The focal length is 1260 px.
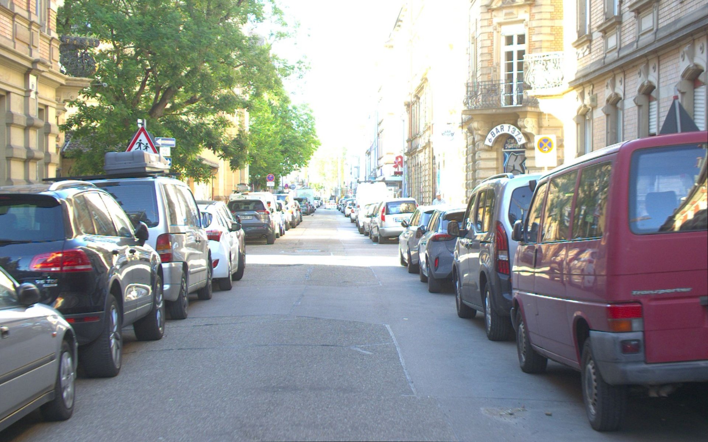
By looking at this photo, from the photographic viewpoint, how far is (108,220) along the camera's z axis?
1139 centimetres

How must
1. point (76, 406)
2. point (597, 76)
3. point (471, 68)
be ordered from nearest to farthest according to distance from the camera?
point (76, 406)
point (597, 76)
point (471, 68)

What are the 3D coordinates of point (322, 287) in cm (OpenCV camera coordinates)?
(-49, 119, 2142)

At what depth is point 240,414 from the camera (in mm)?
9014

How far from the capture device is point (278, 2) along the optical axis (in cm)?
4809

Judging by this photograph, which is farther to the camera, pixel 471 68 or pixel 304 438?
pixel 471 68

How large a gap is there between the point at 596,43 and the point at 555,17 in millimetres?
16302

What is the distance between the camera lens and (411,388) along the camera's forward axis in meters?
10.3

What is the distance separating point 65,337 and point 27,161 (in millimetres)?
17516

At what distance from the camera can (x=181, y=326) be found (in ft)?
50.2

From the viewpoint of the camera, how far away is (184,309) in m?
16.1

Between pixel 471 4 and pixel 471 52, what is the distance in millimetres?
2326

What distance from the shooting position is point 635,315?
7783 mm

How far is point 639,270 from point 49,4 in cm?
2123

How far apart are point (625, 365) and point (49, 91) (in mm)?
20787

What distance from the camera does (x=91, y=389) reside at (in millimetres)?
10332

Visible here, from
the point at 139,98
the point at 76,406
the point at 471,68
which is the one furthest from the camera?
the point at 471,68

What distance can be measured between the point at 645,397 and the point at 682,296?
3.71 ft

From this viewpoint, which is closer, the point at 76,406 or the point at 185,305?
the point at 76,406

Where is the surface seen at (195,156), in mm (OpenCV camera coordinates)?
(-5542, -2122, 44863)

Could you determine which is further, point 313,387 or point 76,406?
point 313,387

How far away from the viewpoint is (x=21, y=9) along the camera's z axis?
80.5ft

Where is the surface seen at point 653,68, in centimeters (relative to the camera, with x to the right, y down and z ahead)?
(533, -259, 2228)
